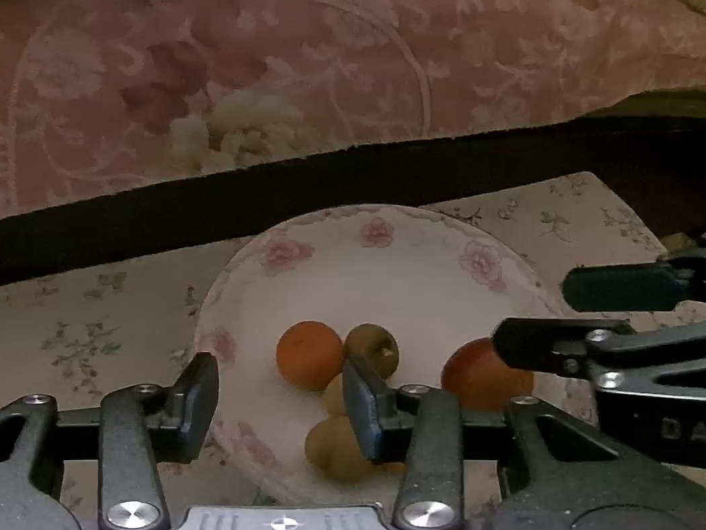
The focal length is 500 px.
As the crow flies, the orange fruit near 309,349 to the plate near 420,274 is 0.091 m.
Of the orange fruit near 309,349 and the plate near 420,274, the camera is farther from the plate.
The span of the orange fruit near 309,349 from edge to edge is 0.030 m.
